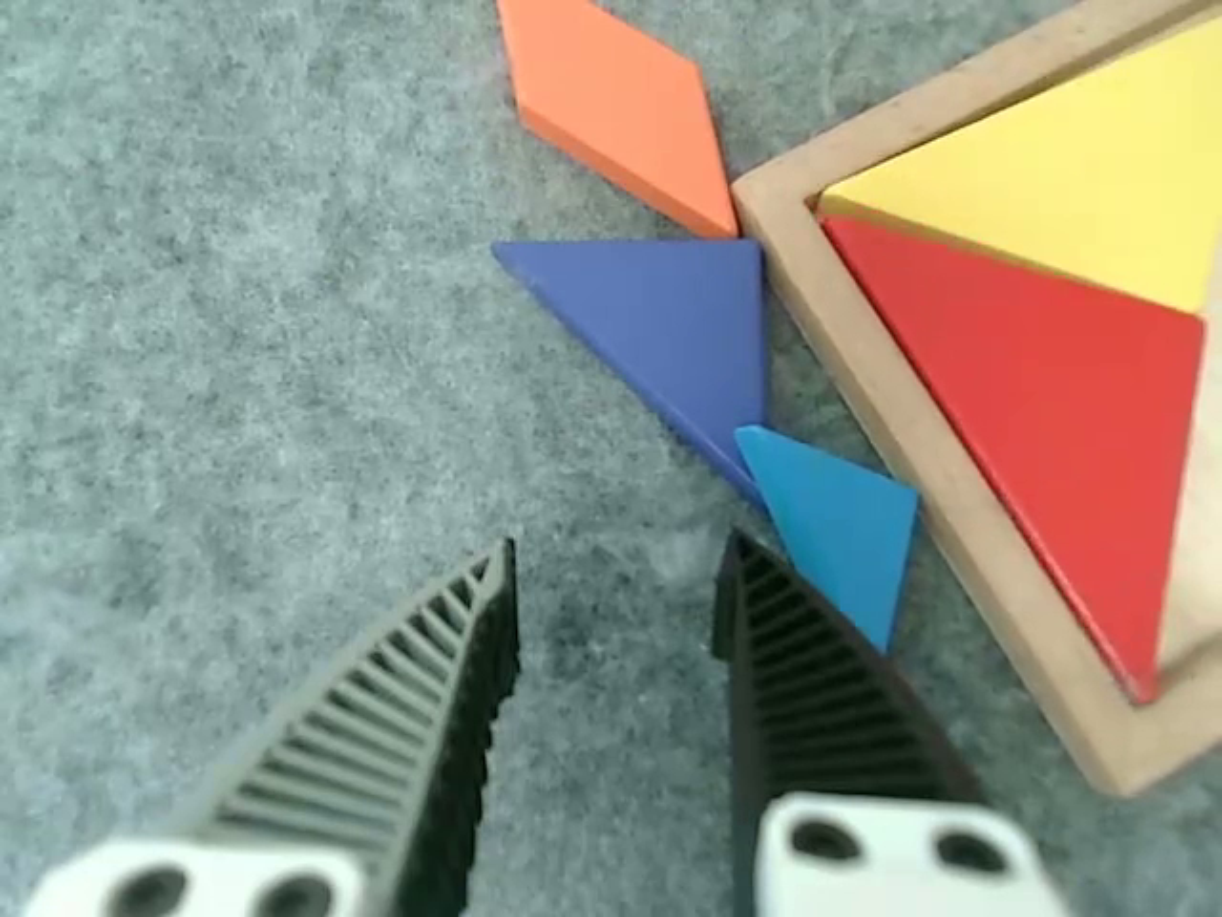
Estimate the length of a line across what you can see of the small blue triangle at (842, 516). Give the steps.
Real span ≈ 3.4 cm
Edges: (752, 426), (902, 576)
Span in pixels = √((902 − 752)² + (576 − 426)²) = 212 px
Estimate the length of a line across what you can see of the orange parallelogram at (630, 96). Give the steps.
Real span ≈ 2.7 cm
Edges: (587, 165), (663, 44)
Span in pixels = √((663 − 587)² + (165 − 44)²) = 143 px
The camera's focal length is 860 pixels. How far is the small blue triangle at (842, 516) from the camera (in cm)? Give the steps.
Depth = focal length × real span ÷ span in pixels = 860 × 3.4 ÷ 212 = 13.8 cm
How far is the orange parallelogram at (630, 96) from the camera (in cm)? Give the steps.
Depth = focal length × real span ÷ span in pixels = 860 × 2.7 ÷ 143 = 16.2 cm
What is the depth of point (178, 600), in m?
0.146
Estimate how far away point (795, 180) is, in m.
0.152
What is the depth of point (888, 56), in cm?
16.7
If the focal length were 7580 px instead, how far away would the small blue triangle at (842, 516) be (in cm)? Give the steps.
Depth = focal length × real span ÷ span in pixels = 7580 × 3.4 ÷ 212 = 121.6 cm
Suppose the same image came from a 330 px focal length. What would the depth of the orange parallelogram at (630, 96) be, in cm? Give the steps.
Depth = focal length × real span ÷ span in pixels = 330 × 2.7 ÷ 143 = 6.2 cm
